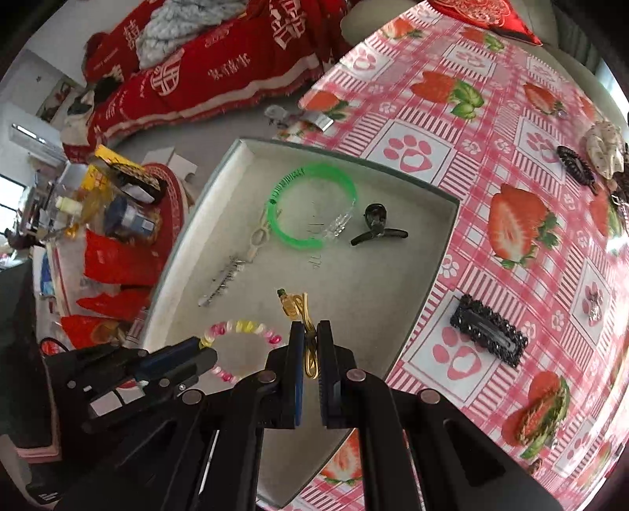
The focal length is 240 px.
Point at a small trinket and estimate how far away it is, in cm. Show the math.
Position in the image: (374, 212)
Opposite edges: (374, 203), (379, 237)
Size in the image = √((379 - 374)² + (237 - 203)²) = 34 px
Physical size ≈ 2.5 cm
Depth = focal length · physical size / size in the image = 240 · 2.5 / 34 = 17.6 cm
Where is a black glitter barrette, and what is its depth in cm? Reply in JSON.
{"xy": [488, 329], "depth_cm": 14.2}
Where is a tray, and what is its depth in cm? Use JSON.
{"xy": [372, 288], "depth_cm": 17.7}
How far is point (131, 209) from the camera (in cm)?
46.1
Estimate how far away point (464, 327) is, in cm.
14.9
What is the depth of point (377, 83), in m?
0.219
